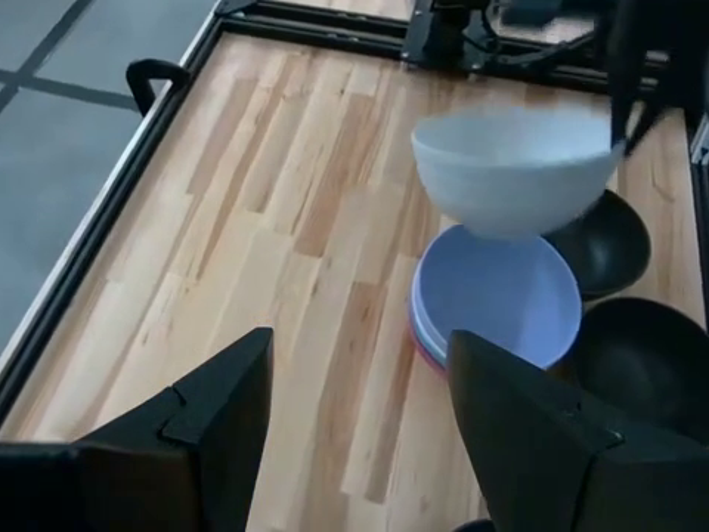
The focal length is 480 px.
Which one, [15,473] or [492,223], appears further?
[492,223]

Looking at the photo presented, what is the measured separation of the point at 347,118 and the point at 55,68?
1987 millimetres

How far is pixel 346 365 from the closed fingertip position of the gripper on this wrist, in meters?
0.431

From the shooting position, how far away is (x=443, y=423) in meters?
0.506

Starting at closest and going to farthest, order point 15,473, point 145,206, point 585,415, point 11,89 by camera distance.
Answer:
point 15,473, point 585,415, point 145,206, point 11,89

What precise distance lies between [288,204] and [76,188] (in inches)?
57.89

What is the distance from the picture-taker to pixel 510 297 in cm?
48.4

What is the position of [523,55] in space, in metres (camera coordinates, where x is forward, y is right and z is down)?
(0.755, 0.260, -0.325)

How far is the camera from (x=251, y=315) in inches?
21.79

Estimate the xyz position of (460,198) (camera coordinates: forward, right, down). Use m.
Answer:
(0.319, 0.069, -0.044)

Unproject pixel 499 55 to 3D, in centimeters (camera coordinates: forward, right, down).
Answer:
(75.7, 22.5, -32.7)

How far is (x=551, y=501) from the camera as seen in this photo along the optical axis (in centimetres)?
6.7

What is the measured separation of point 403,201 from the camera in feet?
2.113

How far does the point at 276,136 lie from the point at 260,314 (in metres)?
0.279

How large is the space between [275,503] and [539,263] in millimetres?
347

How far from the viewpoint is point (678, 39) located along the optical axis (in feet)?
0.950

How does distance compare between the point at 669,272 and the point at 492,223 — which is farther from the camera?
the point at 669,272

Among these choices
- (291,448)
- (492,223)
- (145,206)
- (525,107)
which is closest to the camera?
(492,223)

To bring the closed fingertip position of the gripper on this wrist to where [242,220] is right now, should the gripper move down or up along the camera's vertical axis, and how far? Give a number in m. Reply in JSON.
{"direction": "up", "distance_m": 0.079}

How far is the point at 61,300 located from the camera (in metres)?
0.542

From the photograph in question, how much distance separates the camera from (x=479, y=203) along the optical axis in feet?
1.032

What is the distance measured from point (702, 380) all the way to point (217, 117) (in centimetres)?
67.5

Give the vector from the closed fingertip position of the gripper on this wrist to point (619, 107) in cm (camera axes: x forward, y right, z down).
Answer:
(19.1, 15.8, -11.7)

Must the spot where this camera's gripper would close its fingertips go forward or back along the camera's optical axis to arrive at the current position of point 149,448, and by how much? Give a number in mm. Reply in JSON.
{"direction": "back", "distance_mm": 53}

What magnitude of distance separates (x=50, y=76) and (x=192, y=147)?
186.7 centimetres

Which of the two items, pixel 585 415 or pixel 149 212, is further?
pixel 149 212

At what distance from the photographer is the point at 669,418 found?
48.8 centimetres
